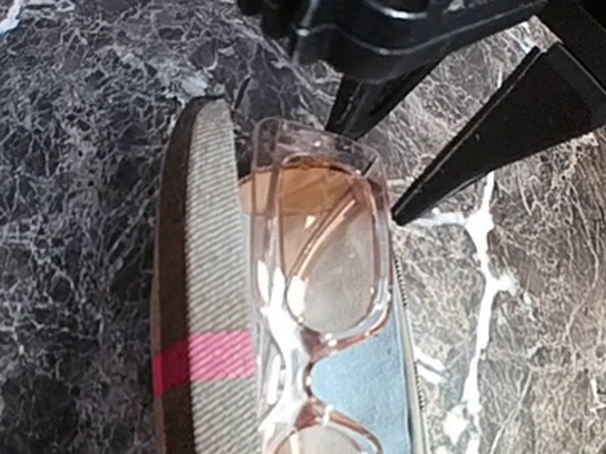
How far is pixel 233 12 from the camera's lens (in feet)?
0.759

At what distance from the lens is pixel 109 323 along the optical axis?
0.166 meters

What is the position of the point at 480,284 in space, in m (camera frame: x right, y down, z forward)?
(0.074, 0.023, 0.221)

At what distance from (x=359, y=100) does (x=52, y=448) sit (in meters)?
0.142

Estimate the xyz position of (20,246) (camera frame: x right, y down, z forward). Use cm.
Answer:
(-9.2, 0.6, 16.4)

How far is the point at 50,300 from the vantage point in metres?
0.161

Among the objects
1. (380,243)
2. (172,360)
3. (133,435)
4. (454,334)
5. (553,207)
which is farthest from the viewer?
(553,207)

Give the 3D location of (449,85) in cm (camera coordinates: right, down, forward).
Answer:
(7.3, -6.8, 25.9)

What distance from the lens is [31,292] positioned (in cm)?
16.0

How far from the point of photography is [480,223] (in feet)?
0.763

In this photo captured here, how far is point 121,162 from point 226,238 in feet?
0.311

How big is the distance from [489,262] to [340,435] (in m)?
0.114

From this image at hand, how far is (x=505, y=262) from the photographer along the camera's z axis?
0.230 m

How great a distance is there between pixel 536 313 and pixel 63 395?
7.54 inches

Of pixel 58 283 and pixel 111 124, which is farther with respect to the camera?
pixel 111 124

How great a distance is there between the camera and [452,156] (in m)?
0.143

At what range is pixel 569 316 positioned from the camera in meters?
0.233

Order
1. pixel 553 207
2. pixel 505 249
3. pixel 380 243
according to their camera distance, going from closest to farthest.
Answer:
pixel 380 243, pixel 505 249, pixel 553 207

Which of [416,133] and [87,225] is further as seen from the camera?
[416,133]

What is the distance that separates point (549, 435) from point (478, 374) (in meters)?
0.046

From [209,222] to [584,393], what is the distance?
199 mm

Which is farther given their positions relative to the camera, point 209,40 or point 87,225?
point 209,40

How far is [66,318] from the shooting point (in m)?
0.161
